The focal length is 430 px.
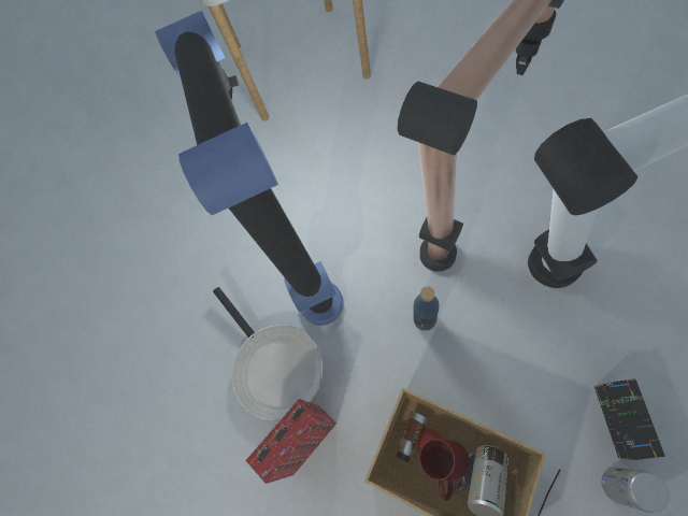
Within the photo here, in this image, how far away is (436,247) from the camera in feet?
3.60

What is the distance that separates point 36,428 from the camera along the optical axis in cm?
119.0

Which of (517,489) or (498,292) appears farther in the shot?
(498,292)

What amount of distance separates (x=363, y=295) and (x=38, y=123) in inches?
56.70

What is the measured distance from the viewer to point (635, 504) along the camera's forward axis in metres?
0.83

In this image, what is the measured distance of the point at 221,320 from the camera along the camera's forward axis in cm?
123.1

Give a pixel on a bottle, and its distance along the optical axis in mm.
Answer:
(411, 435), 967 mm

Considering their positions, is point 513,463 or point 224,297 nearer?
point 513,463

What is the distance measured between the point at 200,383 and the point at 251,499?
320mm

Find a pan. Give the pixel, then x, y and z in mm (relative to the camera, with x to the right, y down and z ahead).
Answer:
(273,367), at (-188, 291, 1155)

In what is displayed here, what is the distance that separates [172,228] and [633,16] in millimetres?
1659

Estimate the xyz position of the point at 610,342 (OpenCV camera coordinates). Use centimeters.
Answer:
(65.2, 20.7, 106.1)

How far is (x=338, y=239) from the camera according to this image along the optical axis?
1.28 metres

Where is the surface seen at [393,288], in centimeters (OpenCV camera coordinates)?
(13.8, 8.4, 119.3)

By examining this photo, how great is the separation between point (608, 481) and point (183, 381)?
3.418 feet

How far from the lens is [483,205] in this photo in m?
1.25

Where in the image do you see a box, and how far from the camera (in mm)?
[290,442], 874 mm

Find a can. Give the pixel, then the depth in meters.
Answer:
[488,482], 0.836 meters

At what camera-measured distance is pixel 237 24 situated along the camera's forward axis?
1.70 metres

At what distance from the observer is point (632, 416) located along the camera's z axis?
0.92 m

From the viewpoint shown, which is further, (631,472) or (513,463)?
(513,463)
